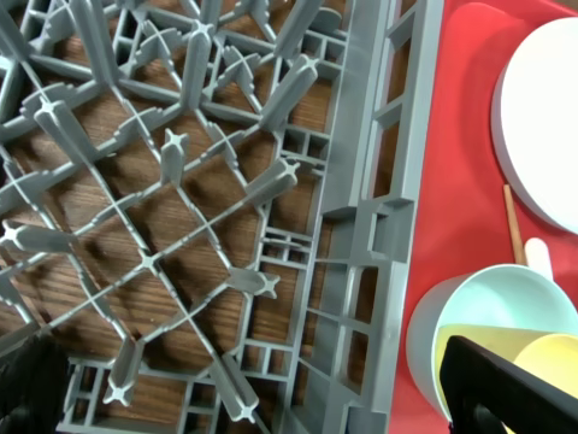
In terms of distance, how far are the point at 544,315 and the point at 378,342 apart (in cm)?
17.8

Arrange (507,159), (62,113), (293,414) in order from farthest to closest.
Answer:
(507,159) > (293,414) > (62,113)

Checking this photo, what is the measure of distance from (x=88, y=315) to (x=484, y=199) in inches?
11.75

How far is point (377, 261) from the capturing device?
0.19 metres

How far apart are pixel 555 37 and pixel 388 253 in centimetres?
28.0

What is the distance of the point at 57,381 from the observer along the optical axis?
0.284ft

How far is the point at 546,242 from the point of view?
33.3cm

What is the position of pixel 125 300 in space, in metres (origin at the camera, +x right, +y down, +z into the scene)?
(-0.099, 0.051, 0.229)

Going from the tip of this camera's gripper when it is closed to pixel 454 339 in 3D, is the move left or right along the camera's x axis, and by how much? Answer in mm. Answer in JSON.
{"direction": "right", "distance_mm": 48}

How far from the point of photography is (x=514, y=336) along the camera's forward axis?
0.22 meters

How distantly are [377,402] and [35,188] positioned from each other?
0.20 metres

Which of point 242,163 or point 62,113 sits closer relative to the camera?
point 62,113

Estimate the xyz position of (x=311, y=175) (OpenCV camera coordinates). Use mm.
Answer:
(15, -28, 270)

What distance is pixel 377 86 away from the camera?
0.23 meters

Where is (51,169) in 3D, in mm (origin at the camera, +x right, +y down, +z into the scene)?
(-145, -29, 225)

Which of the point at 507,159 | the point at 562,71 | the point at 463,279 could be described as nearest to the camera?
the point at 463,279

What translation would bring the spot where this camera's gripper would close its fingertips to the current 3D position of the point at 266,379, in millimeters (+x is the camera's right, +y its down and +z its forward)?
(-5, 69, 153)

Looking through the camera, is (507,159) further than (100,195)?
Yes

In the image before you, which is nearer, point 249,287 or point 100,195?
point 249,287

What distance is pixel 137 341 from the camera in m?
0.22

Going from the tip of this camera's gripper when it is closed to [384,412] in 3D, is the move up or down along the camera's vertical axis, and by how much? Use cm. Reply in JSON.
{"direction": "down", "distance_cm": 5.0}

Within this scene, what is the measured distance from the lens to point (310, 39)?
274 mm

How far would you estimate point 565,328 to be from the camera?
0.28m

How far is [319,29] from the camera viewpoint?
27.6 centimetres

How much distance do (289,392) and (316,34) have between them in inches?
9.34

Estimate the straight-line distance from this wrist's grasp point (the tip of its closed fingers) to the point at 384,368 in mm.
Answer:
98

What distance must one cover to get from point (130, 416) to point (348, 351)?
13.7cm
